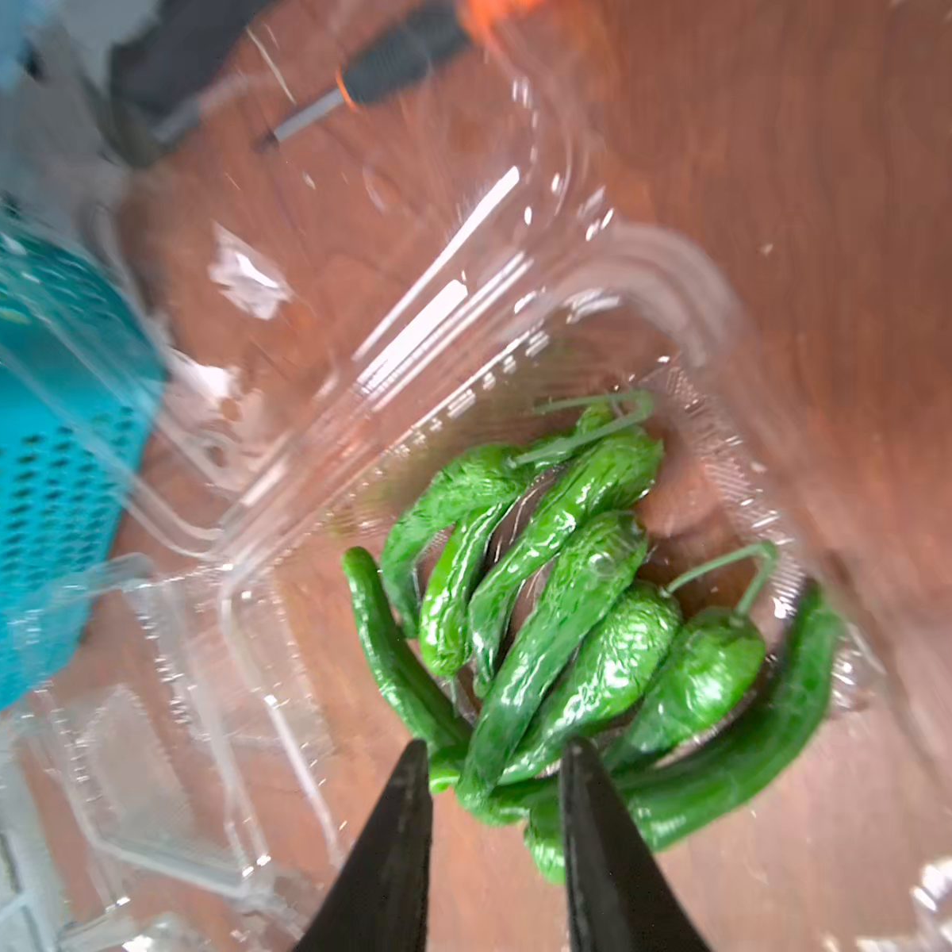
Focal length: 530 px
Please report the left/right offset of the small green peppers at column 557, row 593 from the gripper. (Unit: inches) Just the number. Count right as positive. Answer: +0.4
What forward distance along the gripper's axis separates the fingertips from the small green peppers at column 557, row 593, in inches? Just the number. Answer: 1.9
